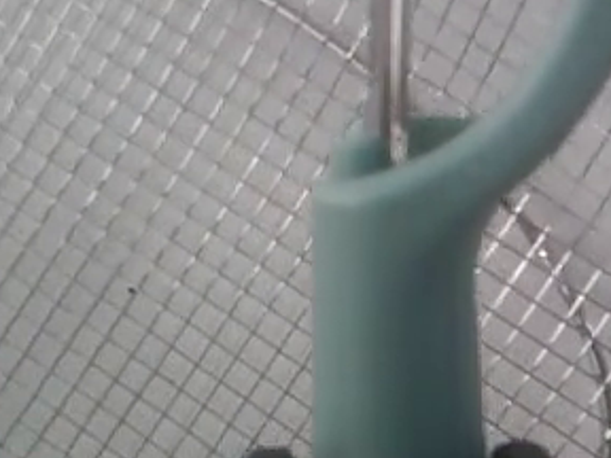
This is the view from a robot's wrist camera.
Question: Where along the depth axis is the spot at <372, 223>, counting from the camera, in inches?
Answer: 3.9

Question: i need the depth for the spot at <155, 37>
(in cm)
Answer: 22.7

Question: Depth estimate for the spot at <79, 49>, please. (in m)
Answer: 0.231

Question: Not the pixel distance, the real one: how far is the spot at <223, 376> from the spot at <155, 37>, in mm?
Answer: 73

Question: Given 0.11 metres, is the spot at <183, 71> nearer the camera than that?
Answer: no

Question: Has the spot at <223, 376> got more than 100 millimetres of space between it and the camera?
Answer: yes

